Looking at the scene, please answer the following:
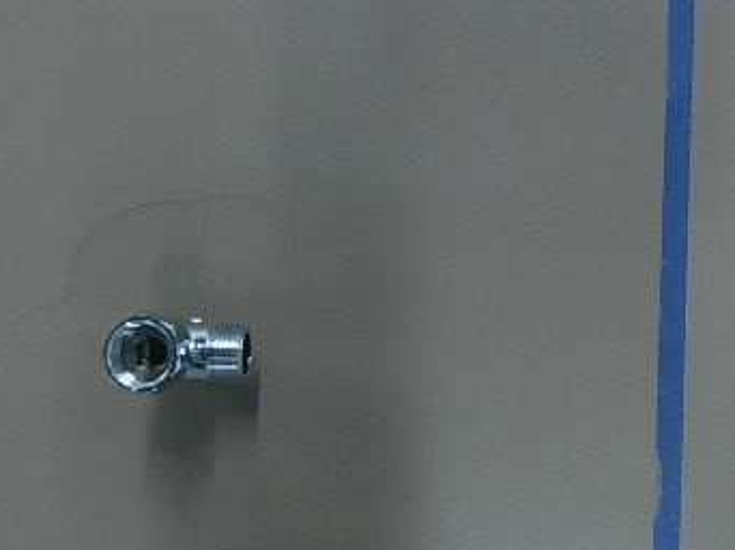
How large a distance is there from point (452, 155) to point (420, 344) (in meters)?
0.073

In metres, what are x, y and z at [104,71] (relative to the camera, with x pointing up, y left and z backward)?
(0.078, 0.101, -0.391)

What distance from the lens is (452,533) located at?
1.232ft

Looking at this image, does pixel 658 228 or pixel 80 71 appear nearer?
pixel 658 228

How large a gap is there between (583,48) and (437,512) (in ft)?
0.607

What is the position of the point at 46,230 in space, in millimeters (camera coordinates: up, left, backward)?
(17, 122, -393)

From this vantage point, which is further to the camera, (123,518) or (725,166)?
(123,518)

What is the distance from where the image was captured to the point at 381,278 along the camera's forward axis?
379 millimetres

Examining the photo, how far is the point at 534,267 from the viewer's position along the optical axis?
373mm

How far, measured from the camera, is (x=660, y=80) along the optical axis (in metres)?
0.368

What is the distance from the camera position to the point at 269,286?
1.260 feet

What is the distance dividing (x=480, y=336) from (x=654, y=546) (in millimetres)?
102

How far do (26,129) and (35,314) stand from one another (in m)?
0.071

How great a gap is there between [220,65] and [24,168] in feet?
0.277

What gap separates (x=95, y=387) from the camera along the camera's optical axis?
0.391 m

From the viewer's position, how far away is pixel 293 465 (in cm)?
38.2

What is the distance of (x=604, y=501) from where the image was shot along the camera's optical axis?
369 mm

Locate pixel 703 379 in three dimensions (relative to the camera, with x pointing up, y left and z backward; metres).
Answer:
(-0.040, -0.127, -0.366)

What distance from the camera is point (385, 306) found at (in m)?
0.379

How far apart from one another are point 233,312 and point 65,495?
9.3 cm
